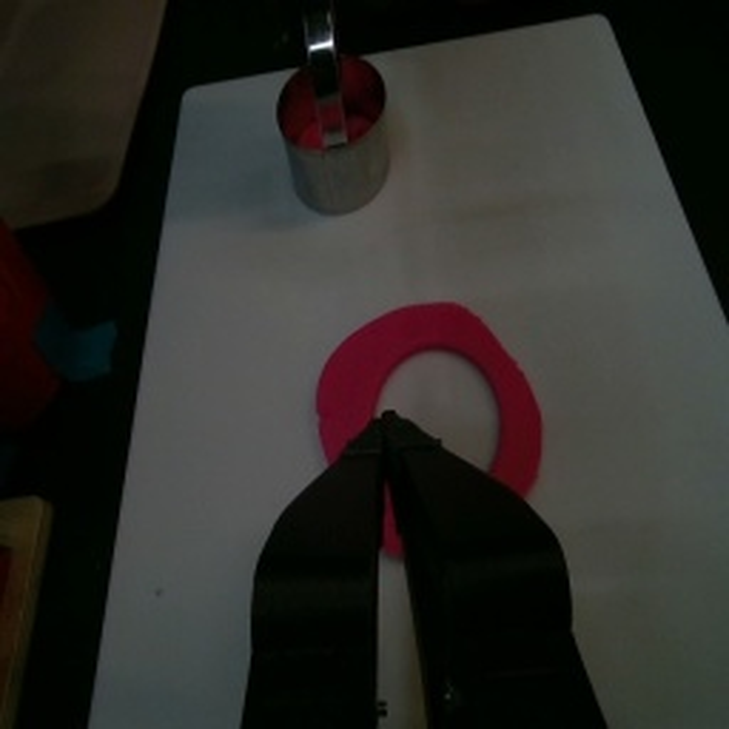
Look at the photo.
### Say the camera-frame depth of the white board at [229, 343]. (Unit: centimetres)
~22.1 cm.

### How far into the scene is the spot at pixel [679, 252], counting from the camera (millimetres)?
~214 mm.

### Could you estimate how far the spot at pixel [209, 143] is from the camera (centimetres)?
~27.6 cm.

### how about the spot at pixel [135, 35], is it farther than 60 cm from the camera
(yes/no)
No.

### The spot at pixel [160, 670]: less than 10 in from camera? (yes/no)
Yes.

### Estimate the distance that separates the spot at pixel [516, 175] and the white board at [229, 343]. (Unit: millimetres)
~167 mm.

